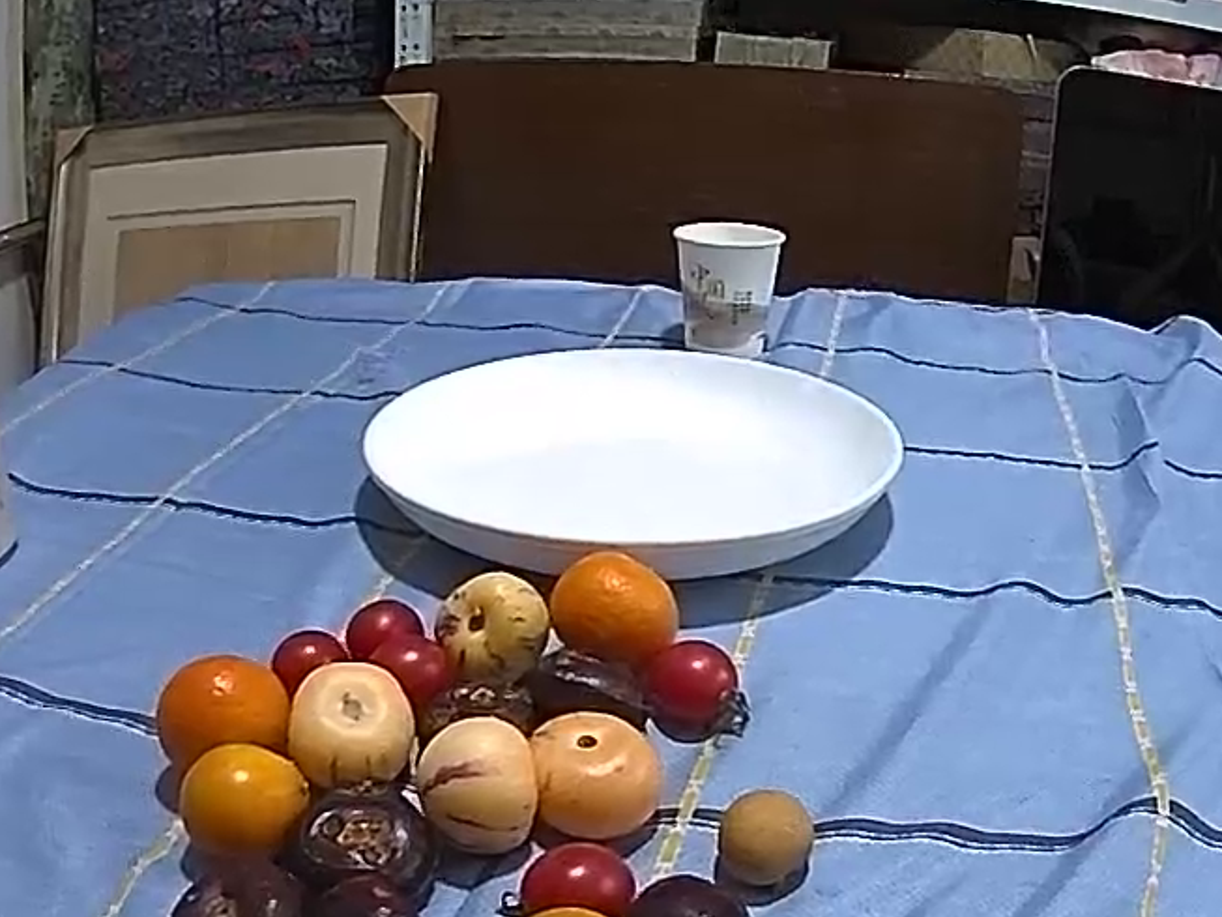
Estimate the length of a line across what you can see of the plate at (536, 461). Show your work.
Actual span ~ 25.0 cm
Edges: (363, 450), (894, 473)
Span in pixels = sqrt((894 - 363)**2 + (473 - 450)**2) = 531 px
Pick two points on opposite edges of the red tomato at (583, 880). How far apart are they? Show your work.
Actual span ~ 3.1 cm
Edges: (520, 878), (634, 883)
Span in pixels = sqrt((634 - 520)**2 + (883 - 878)**2) = 114 px
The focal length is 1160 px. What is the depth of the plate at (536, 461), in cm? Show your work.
Depth = focal length * actual span / span in pixels = 1160 * 25.0 / 531 = 54.6 cm
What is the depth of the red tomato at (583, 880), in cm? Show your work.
Depth = focal length * actual span / span in pixels = 1160 * 3.1 / 114 = 31.5 cm
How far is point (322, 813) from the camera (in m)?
0.316
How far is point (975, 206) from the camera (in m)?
1.501
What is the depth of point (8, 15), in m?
1.311
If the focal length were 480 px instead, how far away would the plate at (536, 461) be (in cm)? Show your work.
Depth = focal length * actual span / span in pixels = 480 * 25.0 / 531 = 22.6 cm
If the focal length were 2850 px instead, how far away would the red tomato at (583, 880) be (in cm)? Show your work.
Depth = focal length * actual span / span in pixels = 2850 * 3.1 / 114 = 77.5 cm
